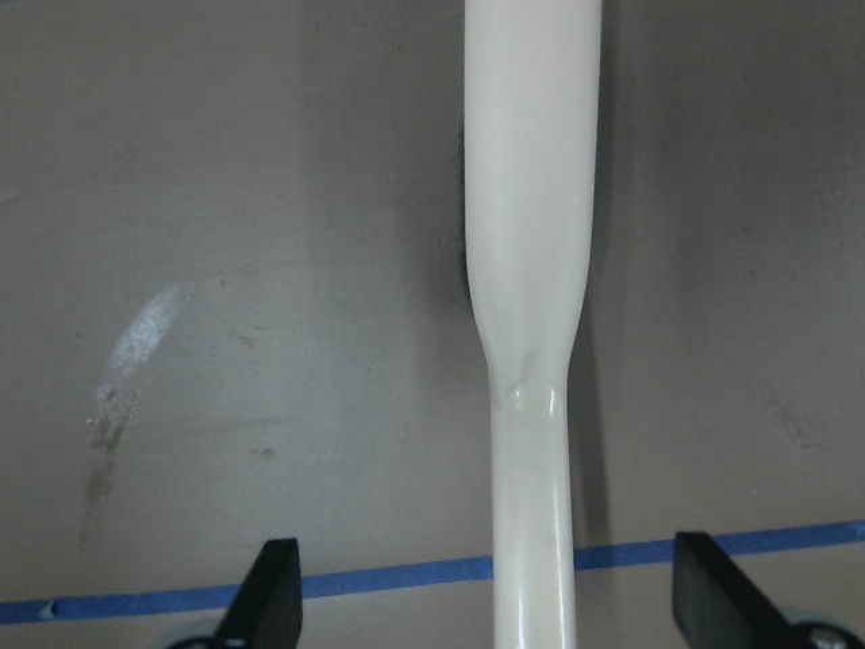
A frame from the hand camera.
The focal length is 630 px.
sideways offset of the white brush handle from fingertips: 1.8 cm right
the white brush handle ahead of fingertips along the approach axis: 4.8 cm
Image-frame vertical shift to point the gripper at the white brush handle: up
